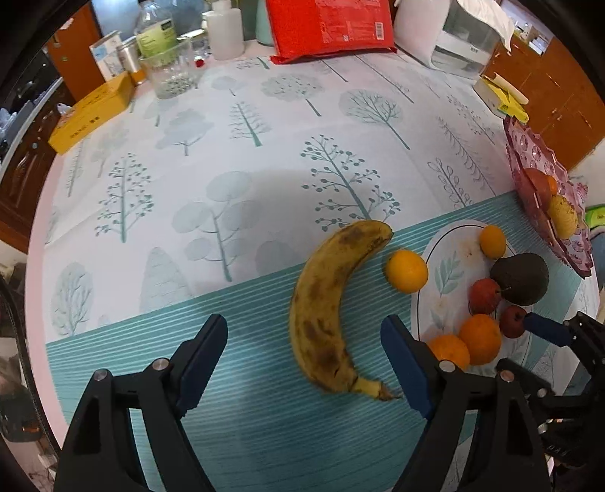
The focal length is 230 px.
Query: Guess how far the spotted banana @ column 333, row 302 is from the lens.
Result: 15 centimeters.
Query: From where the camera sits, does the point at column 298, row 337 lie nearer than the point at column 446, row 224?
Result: Yes.
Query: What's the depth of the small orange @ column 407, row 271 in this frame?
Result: 15 centimeters.
